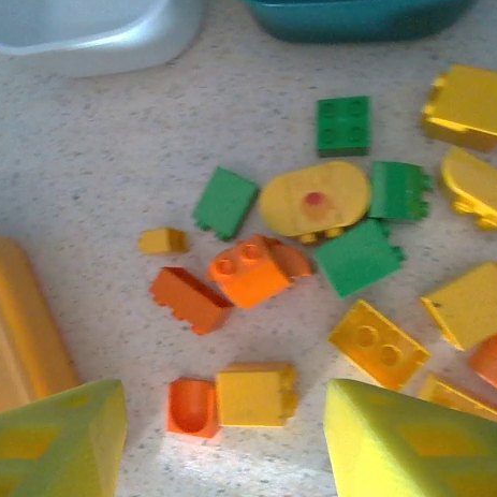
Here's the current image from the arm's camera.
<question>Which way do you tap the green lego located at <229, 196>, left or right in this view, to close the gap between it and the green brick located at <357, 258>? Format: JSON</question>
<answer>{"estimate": "right"}</answer>
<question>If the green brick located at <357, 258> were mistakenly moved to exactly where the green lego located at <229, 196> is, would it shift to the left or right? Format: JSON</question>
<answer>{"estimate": "left"}</answer>
